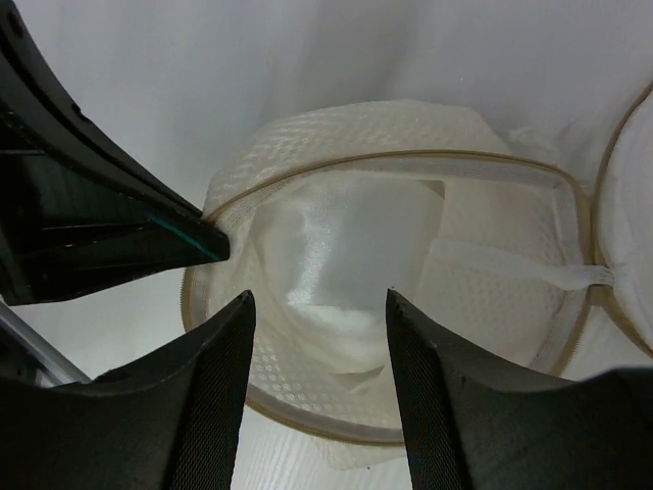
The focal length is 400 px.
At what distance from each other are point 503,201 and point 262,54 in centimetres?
17.2

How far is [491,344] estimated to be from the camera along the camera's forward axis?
185 mm

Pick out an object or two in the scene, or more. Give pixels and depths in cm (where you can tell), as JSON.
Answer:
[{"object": "bra", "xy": [337, 250]}, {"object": "bag", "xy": [490, 240], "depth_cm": 18.1}]

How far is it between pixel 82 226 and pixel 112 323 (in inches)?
8.24

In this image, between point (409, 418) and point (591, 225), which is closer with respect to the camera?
point (409, 418)

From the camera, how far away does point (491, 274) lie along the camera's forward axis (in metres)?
0.182

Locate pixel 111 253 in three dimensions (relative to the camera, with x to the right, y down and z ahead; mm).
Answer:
(-89, 3, 165)

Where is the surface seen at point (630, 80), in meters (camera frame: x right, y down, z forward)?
(0.132, -0.072, 0.170)

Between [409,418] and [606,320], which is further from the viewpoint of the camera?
[606,320]

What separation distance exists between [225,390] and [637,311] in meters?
0.179

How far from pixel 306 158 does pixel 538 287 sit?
120mm

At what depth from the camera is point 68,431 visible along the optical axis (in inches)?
1.79

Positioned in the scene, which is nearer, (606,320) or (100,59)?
(606,320)

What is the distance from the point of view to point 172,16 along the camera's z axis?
282 millimetres

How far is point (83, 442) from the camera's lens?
0.048 metres

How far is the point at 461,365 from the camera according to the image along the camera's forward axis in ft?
0.266

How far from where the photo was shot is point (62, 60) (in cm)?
33.9

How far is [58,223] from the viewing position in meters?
0.151
